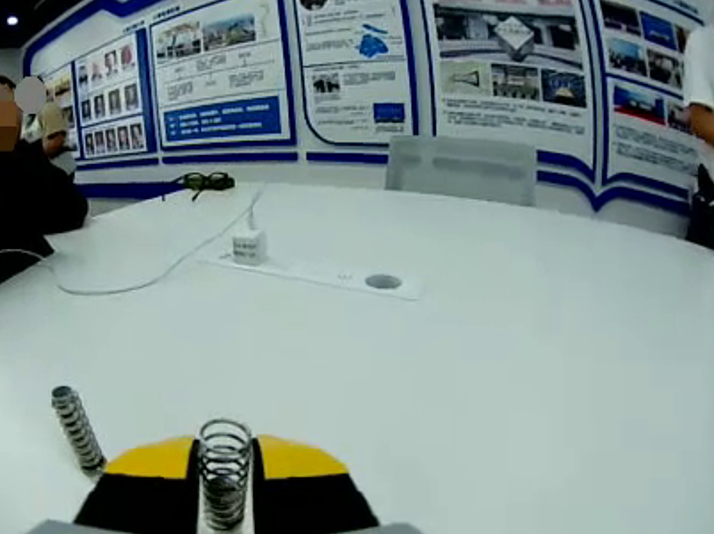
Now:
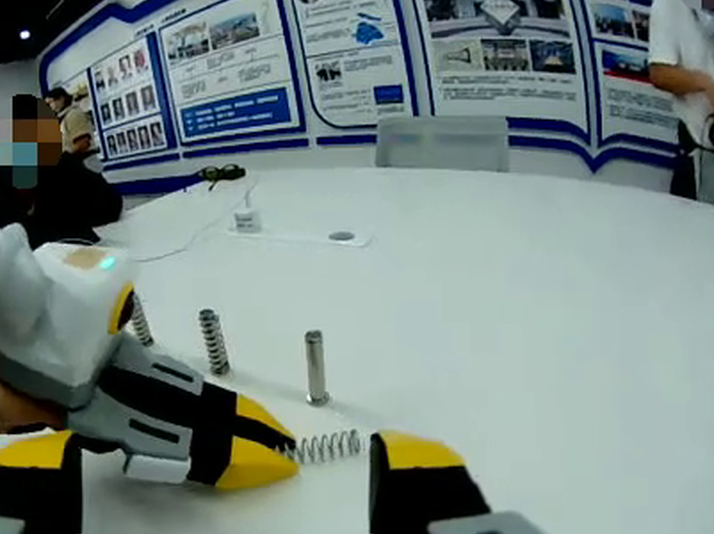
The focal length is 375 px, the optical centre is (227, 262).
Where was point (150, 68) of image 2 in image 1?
[136, 66]
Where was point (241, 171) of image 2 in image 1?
[230, 181]
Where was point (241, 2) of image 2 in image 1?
[239, 3]
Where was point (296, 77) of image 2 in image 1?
[290, 86]
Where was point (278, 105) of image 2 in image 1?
[269, 115]
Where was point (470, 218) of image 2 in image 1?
[525, 264]
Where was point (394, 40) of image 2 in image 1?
[399, 55]
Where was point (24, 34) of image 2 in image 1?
[11, 20]
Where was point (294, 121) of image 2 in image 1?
[284, 133]
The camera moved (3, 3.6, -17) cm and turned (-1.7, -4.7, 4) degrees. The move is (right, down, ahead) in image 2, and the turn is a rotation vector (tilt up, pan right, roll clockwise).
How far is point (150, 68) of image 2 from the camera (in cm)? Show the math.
Match in image 1: (136, 66)
Lens distortion: too large to triangulate
Estimated depth ~ 292.7 cm
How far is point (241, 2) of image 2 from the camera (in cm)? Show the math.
Match in image 1: (239, 3)
Lens distortion: too large to triangulate
Estimated depth ~ 215.8 cm
